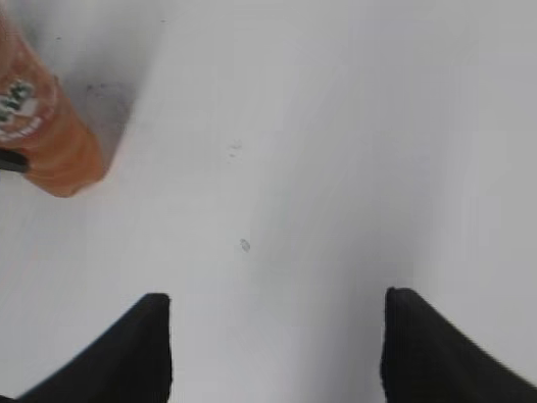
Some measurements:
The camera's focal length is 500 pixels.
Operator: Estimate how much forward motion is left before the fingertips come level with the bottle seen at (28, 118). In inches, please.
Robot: Approx. 7.8 in.
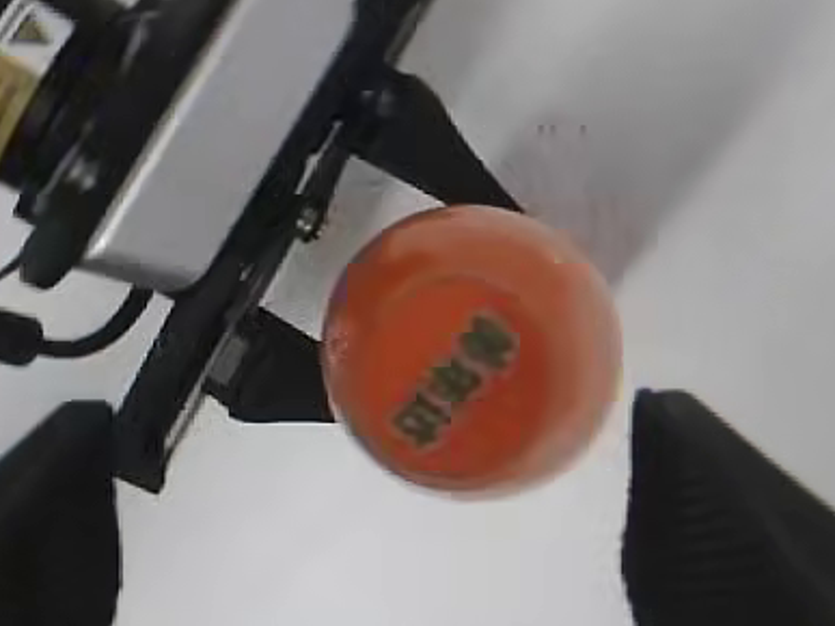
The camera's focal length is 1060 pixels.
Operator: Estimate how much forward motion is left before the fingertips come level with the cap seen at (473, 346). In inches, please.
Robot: Approx. 1.3 in.
